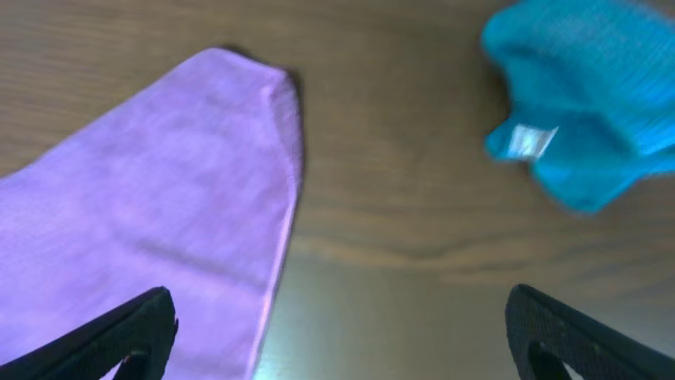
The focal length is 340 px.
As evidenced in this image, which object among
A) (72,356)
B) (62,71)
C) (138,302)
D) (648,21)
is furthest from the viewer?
(62,71)

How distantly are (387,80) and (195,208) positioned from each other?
183mm

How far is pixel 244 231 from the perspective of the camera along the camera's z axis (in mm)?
270

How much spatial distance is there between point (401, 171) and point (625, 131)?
153 millimetres

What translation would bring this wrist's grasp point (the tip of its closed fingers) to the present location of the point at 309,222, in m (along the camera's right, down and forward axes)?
(-0.020, -0.008, 0.177)

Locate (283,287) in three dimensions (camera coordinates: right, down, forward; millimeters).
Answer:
(-41, 78, 271)

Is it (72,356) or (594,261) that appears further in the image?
(594,261)

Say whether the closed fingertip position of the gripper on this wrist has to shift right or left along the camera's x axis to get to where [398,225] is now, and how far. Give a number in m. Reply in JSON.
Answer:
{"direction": "right", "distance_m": 0.051}

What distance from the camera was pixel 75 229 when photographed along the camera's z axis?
0.264 metres

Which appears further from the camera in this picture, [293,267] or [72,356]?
[293,267]

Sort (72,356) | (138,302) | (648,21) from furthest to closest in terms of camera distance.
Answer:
1. (648,21)
2. (138,302)
3. (72,356)

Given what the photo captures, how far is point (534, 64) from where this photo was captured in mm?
249

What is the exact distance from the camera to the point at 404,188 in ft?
0.903

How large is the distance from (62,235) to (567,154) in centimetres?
39.0

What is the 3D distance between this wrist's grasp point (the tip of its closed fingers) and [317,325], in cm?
19.3

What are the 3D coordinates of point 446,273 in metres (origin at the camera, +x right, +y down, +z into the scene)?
(0.091, 0.069, 0.276)

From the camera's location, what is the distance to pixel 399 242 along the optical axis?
0.902 feet

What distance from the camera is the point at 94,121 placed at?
0.266m

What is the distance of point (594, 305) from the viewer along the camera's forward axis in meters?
0.281

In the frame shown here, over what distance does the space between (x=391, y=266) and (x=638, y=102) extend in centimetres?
20.2

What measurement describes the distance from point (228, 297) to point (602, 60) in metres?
0.318

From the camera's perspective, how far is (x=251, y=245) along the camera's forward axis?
0.886ft

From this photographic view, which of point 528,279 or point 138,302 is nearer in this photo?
point 138,302

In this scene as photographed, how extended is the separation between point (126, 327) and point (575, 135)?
28.9cm

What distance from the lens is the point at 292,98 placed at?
27.2 cm

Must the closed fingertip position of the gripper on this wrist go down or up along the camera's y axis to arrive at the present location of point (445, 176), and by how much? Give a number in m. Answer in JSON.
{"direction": "up", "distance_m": 0.044}

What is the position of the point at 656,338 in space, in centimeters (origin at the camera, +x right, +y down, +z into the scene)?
(26.8, 12.4, 28.3)
